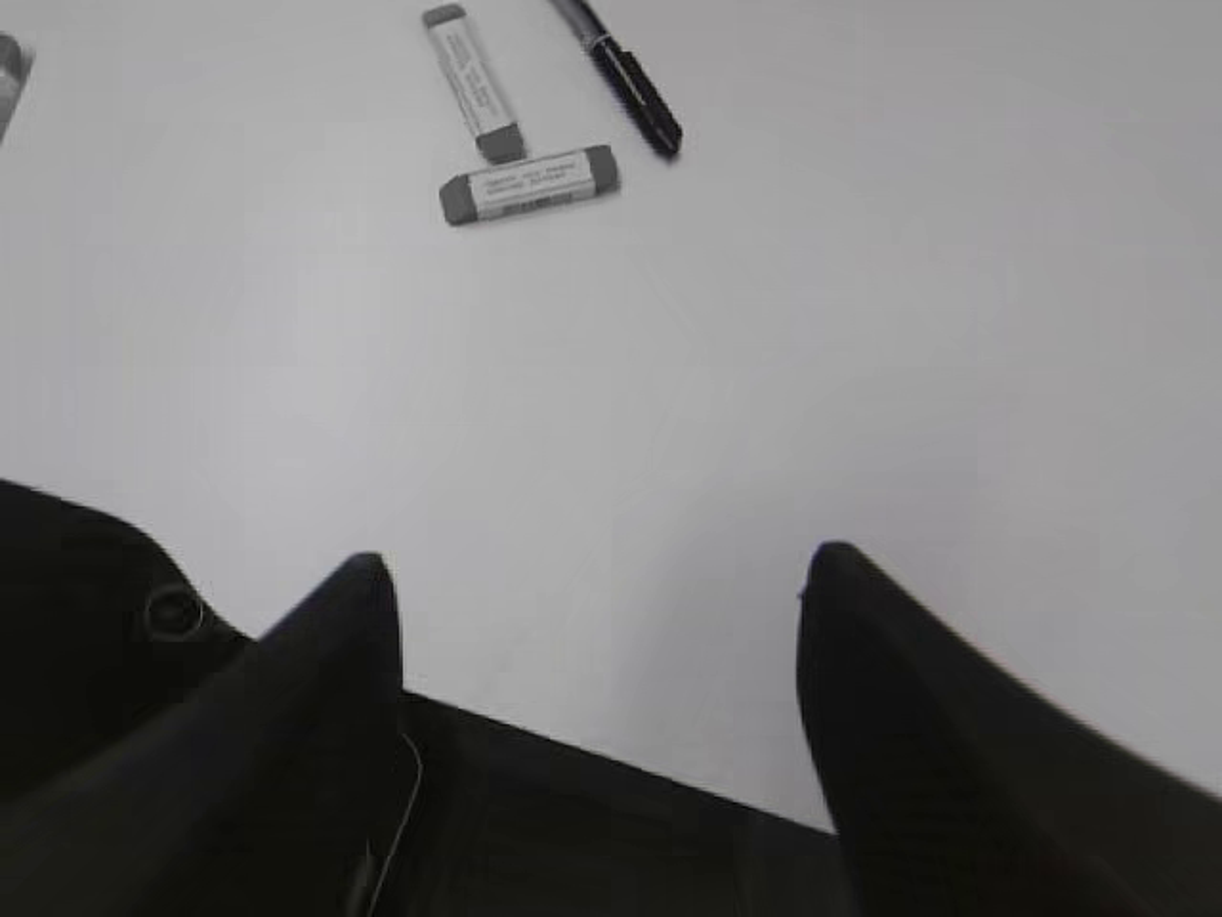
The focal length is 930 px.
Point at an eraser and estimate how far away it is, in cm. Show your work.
Position in the image: (499, 191)
Edge pixels: (442, 204), (617, 167)
Apparent size = √((617 - 442)² + (204 - 167)²) = 179 px
Physical size ≈ 6.5 cm
Depth = focal length · physical size / apparent size = 930 · 6.5 / 179 = 33.8 cm
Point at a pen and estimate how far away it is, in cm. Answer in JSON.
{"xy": [646, 109], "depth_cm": 34.8}
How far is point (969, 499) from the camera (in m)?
0.348
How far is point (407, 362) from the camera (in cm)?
33.5
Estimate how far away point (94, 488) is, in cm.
31.9
